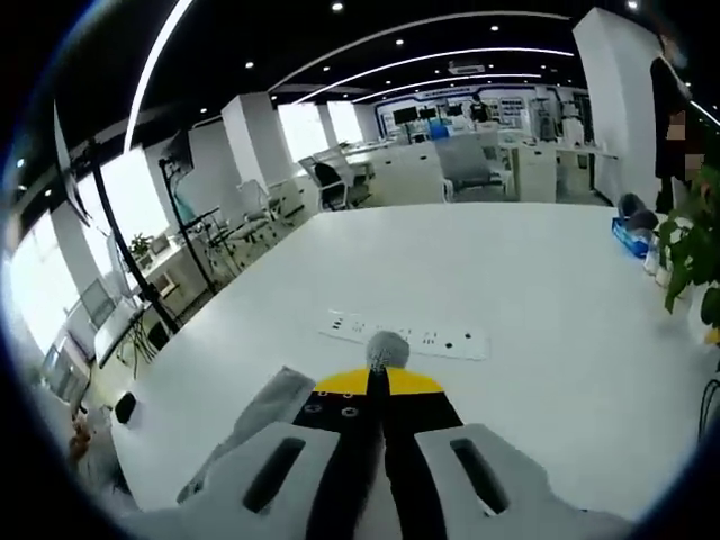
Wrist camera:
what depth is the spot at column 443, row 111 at 4674 millimeters from the camera.
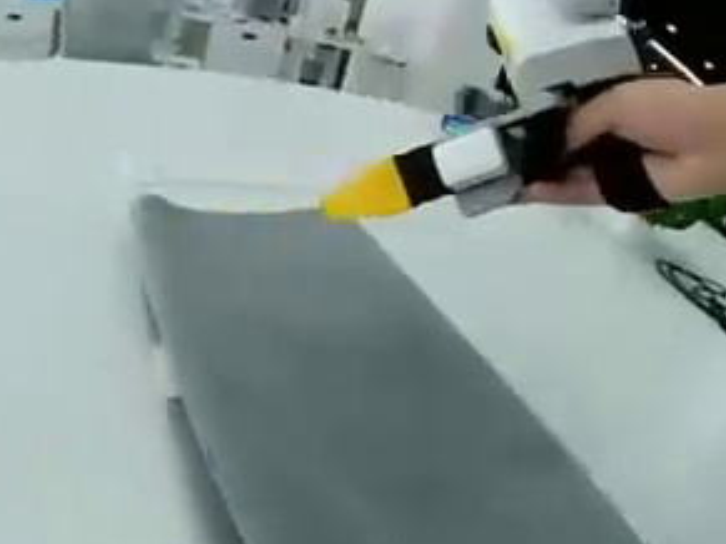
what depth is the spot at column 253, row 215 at 407 millimeters from the camera.
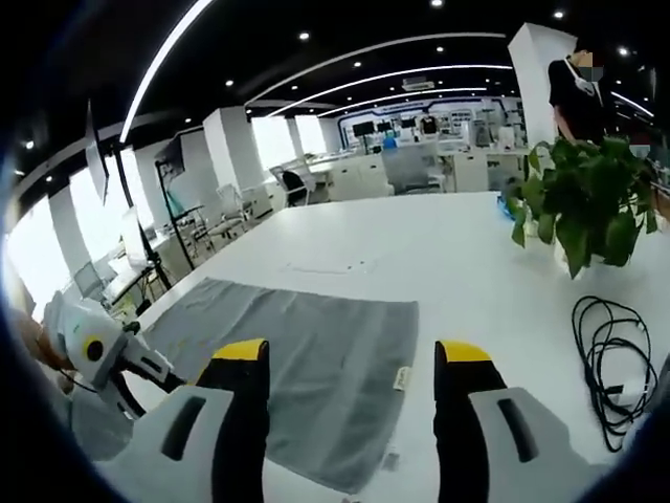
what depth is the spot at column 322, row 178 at 3077 millimeters from the camera.
